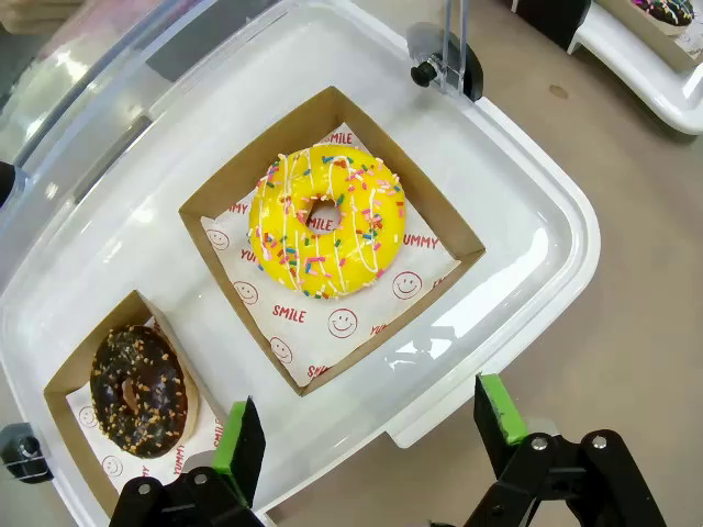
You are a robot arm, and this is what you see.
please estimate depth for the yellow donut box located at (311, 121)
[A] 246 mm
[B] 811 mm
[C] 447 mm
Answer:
[A]
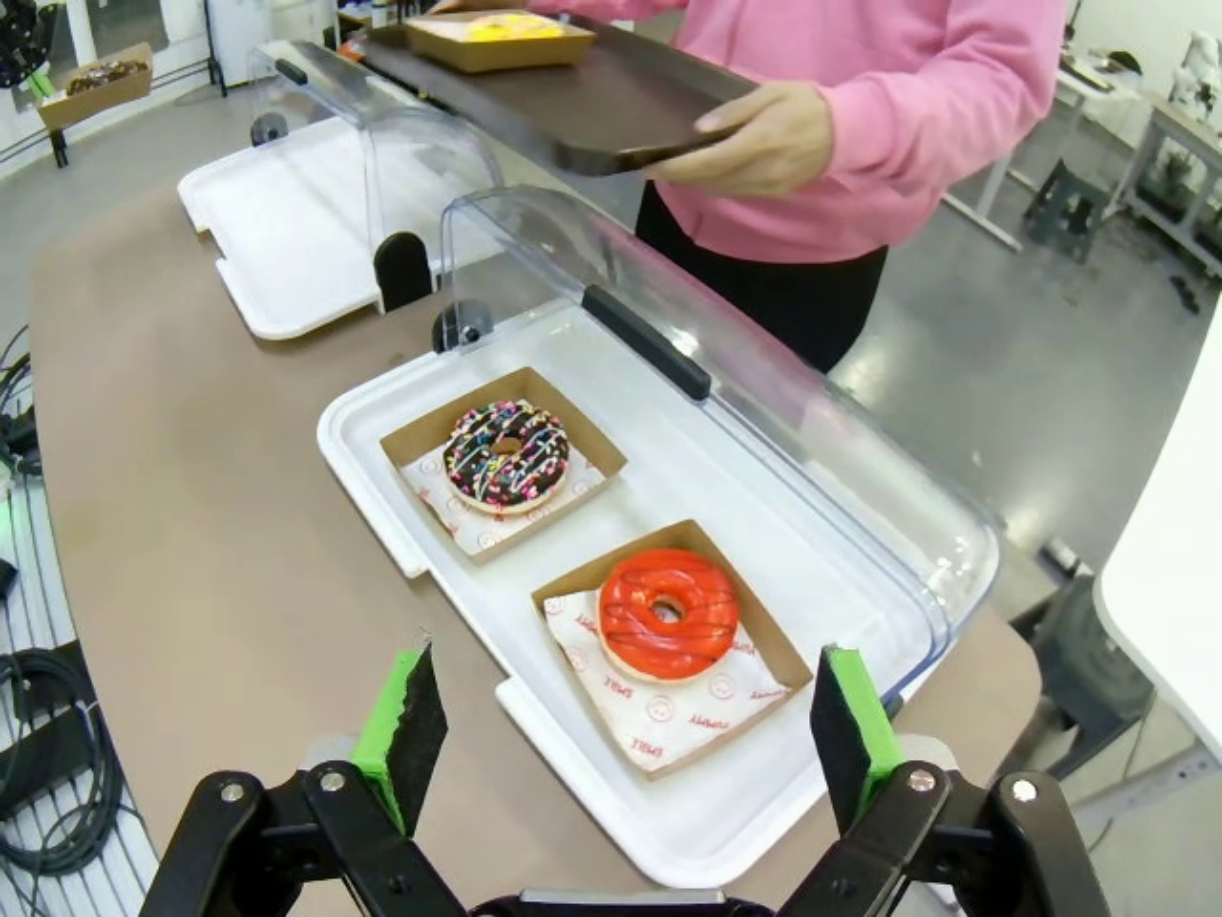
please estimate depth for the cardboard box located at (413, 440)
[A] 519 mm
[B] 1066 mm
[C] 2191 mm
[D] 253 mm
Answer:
[A]
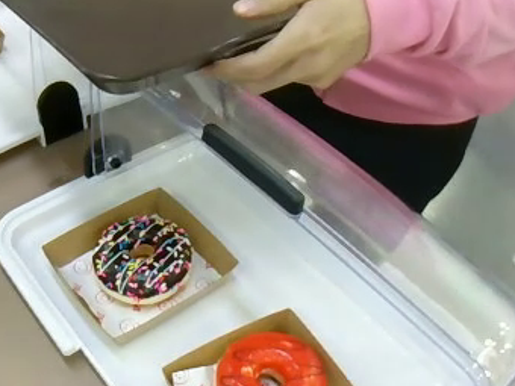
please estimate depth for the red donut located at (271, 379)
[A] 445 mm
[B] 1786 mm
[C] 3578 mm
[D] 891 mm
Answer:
[A]
